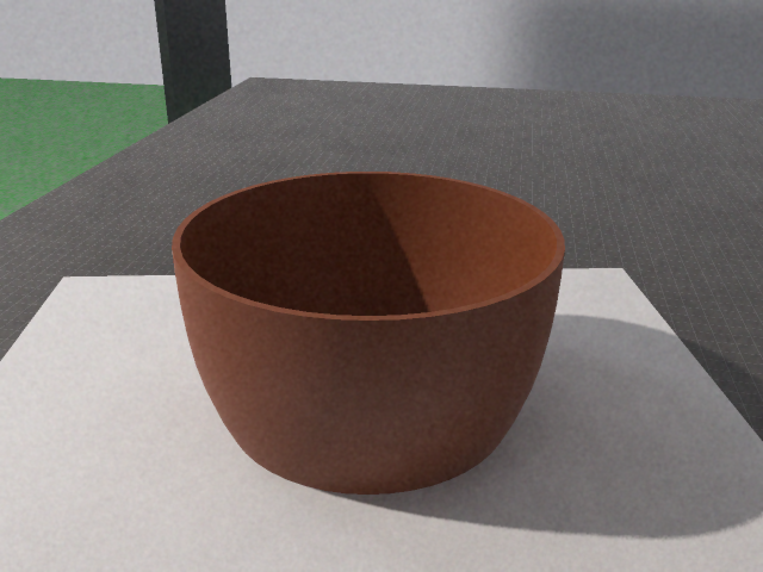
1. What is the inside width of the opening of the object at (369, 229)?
6.6 inches
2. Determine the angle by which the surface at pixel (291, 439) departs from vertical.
13°
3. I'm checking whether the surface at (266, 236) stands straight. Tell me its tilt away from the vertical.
5°
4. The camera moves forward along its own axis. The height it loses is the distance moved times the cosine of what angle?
64°
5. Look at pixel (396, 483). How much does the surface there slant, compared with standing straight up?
22°
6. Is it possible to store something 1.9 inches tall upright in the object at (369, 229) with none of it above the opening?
yes
